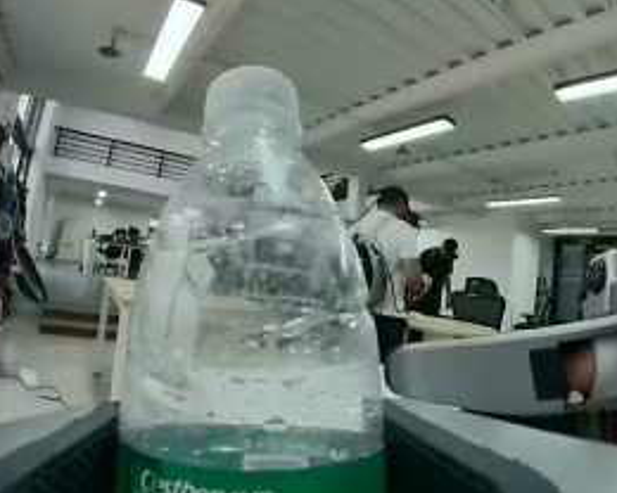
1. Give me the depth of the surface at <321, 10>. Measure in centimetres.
231.4 centimetres
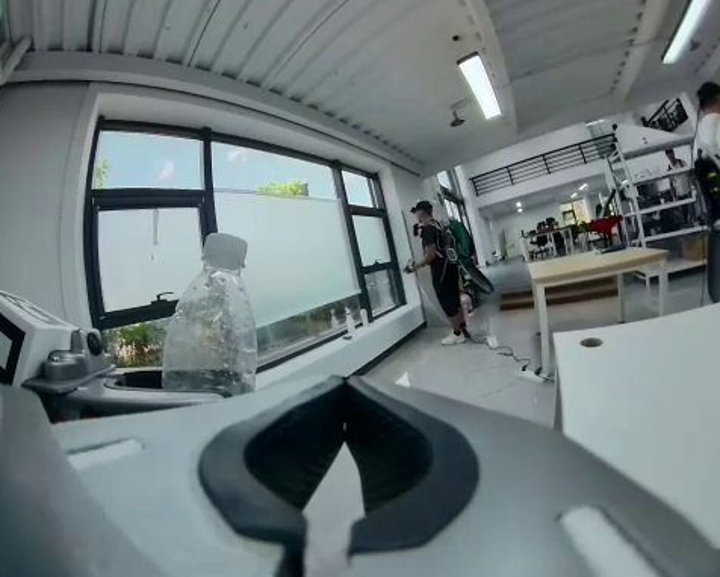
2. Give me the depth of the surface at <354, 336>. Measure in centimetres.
239.0 centimetres
